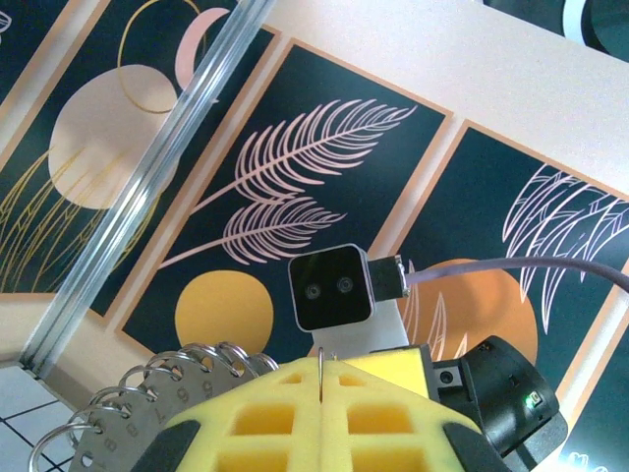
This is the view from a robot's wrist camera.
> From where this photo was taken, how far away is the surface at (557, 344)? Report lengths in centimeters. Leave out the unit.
59.0
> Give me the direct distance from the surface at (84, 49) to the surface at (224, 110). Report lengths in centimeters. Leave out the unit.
26.0
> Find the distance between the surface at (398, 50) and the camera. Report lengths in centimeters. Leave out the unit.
68.2
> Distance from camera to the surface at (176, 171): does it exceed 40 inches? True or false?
false
